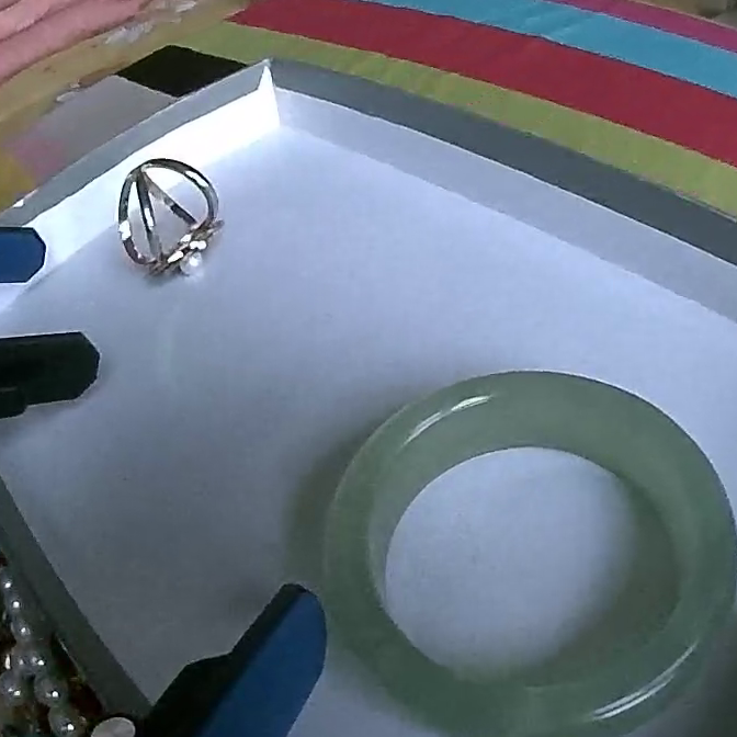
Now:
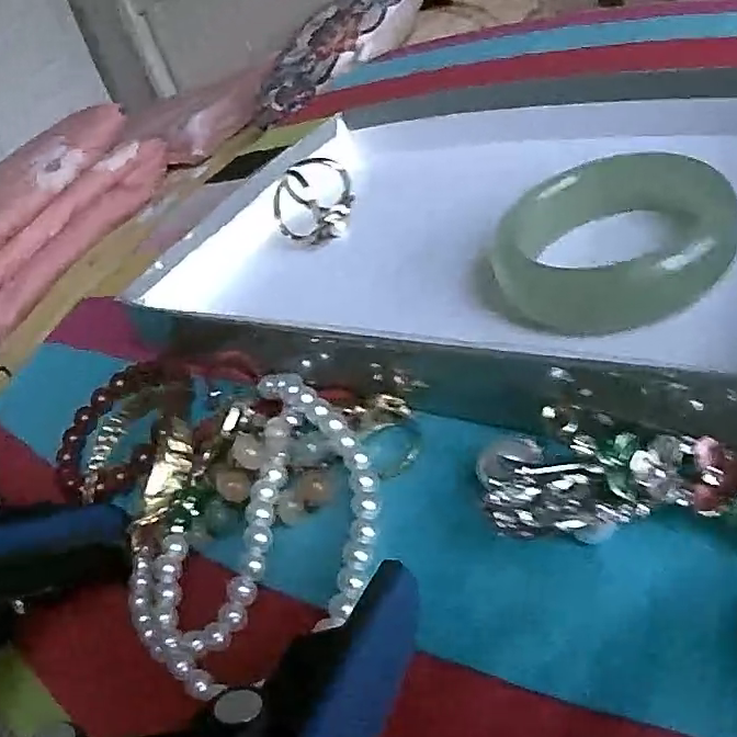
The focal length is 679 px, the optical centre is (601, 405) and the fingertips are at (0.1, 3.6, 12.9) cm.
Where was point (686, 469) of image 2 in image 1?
out of view
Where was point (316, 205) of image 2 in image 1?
[164, 229]
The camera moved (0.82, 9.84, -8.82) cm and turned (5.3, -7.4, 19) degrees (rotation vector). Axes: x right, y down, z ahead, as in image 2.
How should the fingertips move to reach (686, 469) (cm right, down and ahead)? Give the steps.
Same point in image 1: out of view, so can't triangulate
Depth by eye ~ 14.3 cm
Right of the camera = (x - centre x) * depth / focal length = (686 - 601) * 14.3 / 679 = 1.8 cm
Down from the camera = (y - centre y) * depth / focal length = (469 - 405) * 14.3 / 679 = 1.3 cm
From the fingertips = (right, down, depth) - fingertips = (1.8, 1.3, 14.3) - (0.1, 3.6, 12.9) = (1.7, -2.3, 1.4) cm
Between the fingers? no
